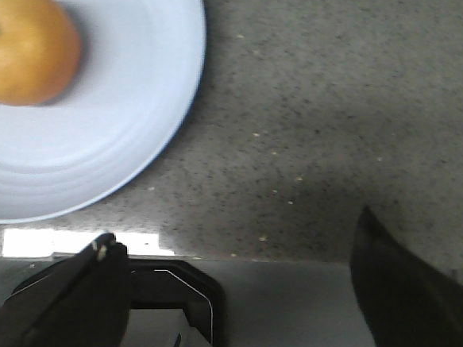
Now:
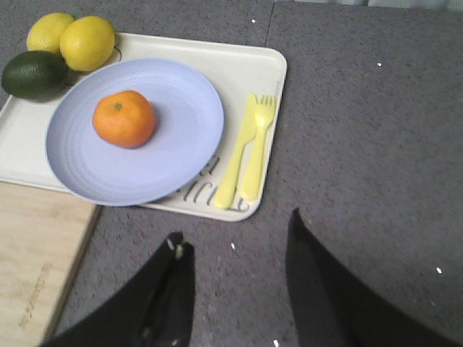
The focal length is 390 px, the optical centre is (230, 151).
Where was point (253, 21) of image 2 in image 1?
out of view
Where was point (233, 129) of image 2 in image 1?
out of view
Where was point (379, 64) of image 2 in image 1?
out of view
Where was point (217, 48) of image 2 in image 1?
out of view
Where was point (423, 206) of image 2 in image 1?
out of view
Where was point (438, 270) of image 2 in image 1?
out of view
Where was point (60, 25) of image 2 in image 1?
out of view
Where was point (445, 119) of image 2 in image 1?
out of view
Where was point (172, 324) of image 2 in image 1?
on the gripper
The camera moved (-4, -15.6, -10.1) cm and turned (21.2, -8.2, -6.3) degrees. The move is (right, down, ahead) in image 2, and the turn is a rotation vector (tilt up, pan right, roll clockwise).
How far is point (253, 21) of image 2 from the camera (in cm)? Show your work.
Match in image 1: out of view, so can't triangulate
Depth ~ 61.0 cm
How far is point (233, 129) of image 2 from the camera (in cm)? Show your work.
Match in image 1: out of view, so can't triangulate
Depth ~ 51.6 cm
